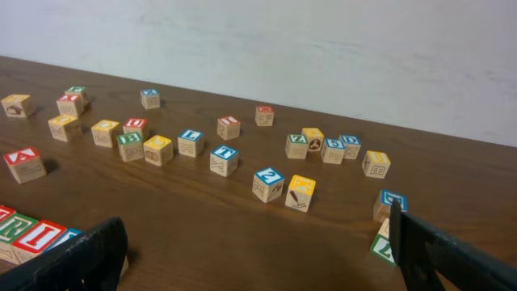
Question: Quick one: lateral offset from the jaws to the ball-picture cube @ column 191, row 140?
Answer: Left: 9.9 centimeters

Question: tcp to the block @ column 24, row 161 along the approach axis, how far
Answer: 20.4 centimeters

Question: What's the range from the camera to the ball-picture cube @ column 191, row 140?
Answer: 39.4 centimeters

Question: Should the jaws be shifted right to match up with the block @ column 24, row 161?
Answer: No

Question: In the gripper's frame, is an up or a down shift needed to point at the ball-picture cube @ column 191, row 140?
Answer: Down

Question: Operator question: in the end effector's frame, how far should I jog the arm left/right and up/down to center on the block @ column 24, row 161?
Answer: Left: 28.2 centimeters and down: 7.8 centimeters

